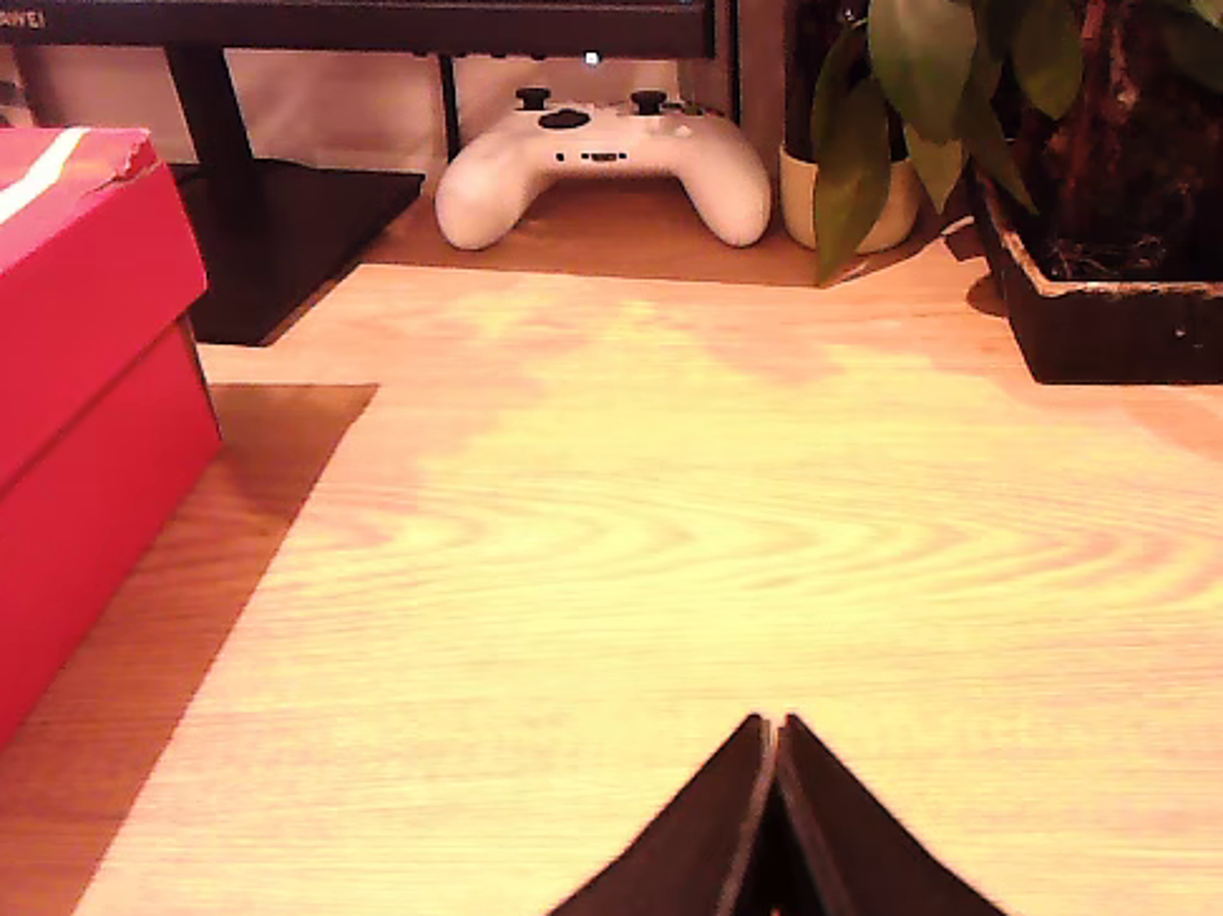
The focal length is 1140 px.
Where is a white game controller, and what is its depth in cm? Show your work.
Position in the image: (653, 137)
Endpoints: (446, 169), (763, 166)
Apparent size = sqrt((763 - 446)^2 + (169 - 166)^2) = 317 px
True size: about 15.2 cm
Depth = focal length * true size / apparent size = 1140 * 15.2 / 317 = 54.7 cm
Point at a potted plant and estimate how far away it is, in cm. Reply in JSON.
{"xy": [1105, 59], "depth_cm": 45.0}
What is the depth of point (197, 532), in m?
0.375
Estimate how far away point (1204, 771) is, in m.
0.290
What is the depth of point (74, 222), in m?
0.311
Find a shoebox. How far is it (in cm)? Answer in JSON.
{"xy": [76, 431], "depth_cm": 32.1}
